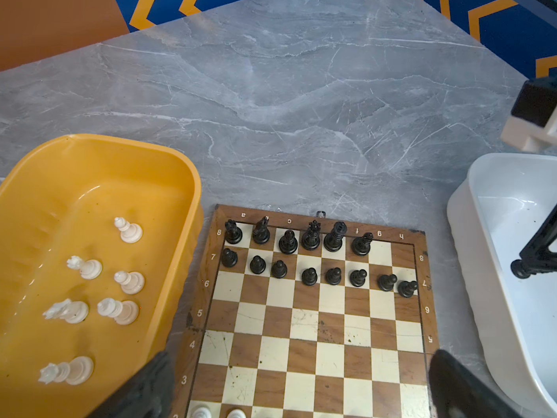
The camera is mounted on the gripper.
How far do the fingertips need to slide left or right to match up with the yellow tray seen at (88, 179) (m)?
Left 0.230 meters.
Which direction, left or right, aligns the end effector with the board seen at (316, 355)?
Right.
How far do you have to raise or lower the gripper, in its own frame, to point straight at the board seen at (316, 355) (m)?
Down 0.126 meters.
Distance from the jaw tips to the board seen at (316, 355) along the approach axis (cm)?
~10.0 centimeters.
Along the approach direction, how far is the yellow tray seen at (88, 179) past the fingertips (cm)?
~21.5 centimeters.
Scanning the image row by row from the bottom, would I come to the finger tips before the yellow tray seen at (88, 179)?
Yes.
